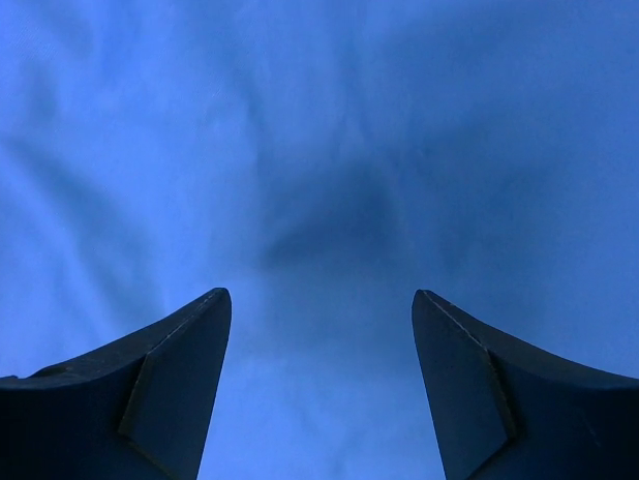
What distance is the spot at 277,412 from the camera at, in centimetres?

19.8

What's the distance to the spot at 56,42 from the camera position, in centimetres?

15.6

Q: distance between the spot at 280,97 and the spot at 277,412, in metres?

0.145

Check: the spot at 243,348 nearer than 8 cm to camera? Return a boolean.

false

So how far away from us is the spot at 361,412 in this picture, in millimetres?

196

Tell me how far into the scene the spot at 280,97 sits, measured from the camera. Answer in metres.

0.158

